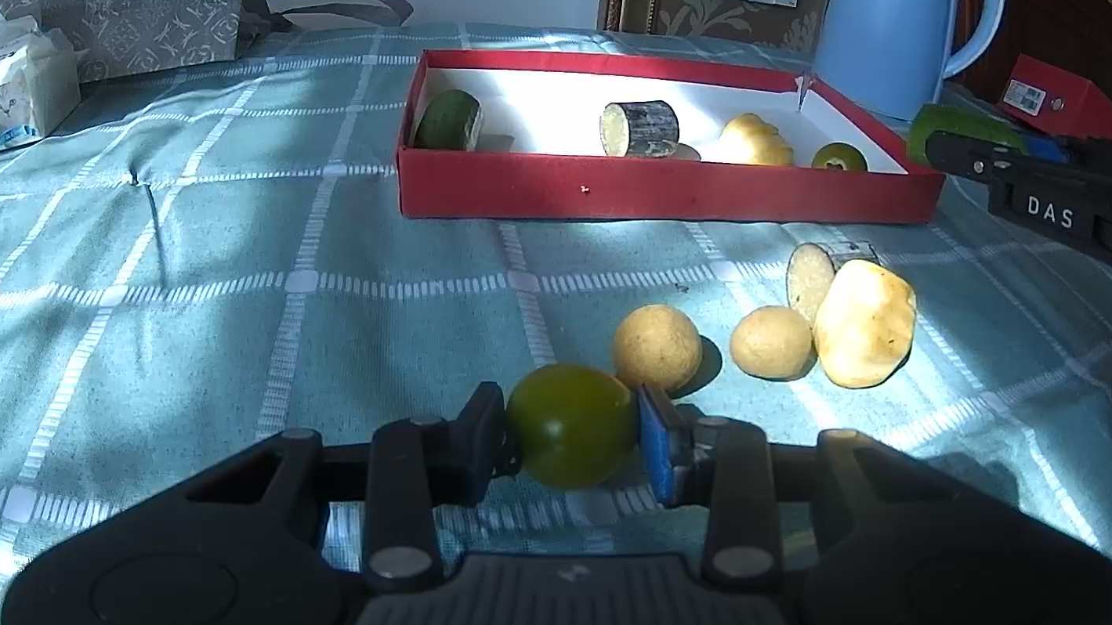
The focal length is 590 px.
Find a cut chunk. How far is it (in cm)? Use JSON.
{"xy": [642, 130], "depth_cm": 31.1}
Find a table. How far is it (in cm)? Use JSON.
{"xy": [200, 289], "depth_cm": 19.8}
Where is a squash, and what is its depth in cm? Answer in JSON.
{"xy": [756, 140], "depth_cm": 33.7}
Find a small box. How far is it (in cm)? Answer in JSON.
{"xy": [1062, 101], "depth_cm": 54.7}
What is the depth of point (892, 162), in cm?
35.2
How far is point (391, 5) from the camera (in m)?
0.58
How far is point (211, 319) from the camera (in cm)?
18.5
